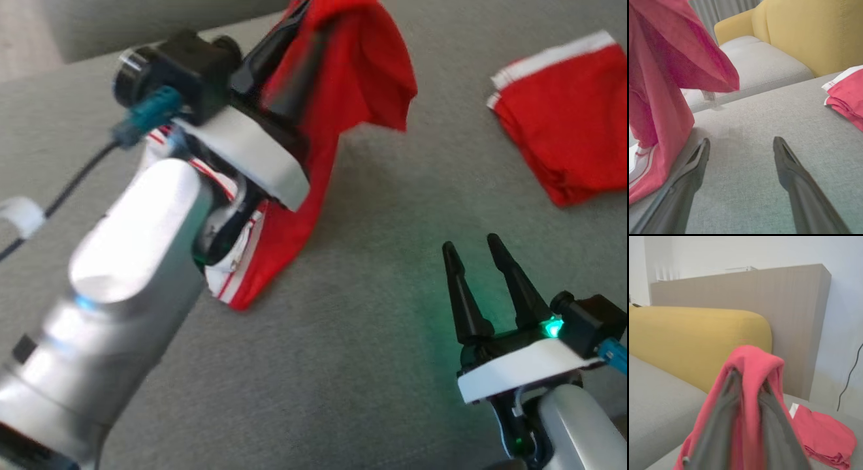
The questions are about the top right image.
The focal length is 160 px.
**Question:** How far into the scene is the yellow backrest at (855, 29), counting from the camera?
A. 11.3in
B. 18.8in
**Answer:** B

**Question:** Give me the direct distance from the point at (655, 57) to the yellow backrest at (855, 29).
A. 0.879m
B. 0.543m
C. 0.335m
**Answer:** B

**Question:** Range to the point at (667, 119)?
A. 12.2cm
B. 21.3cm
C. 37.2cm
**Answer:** B

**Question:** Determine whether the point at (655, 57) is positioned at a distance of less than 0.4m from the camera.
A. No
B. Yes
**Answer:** B

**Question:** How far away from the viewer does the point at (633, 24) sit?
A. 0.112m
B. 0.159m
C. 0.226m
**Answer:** B

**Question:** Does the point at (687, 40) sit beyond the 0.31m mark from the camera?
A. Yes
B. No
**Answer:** B

